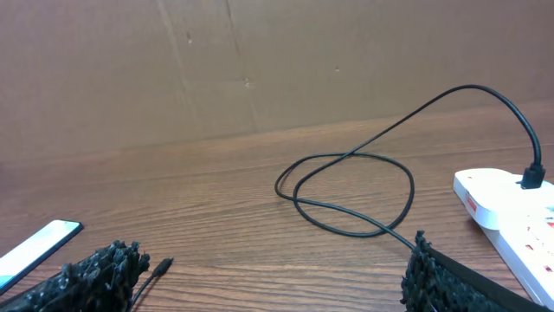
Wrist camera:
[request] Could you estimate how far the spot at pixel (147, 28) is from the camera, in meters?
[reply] The depth is 0.588 meters.
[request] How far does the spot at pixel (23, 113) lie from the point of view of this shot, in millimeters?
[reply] Its depth is about 742 millimeters.
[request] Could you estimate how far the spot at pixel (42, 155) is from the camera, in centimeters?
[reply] The spot at pixel (42, 155) sits about 80.1 centimeters away.
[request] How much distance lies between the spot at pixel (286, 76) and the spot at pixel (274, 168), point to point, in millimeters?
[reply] Close to 210 millimeters.
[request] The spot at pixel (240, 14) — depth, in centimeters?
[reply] 54.6 centimeters or so.
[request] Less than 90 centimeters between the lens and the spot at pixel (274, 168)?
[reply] yes
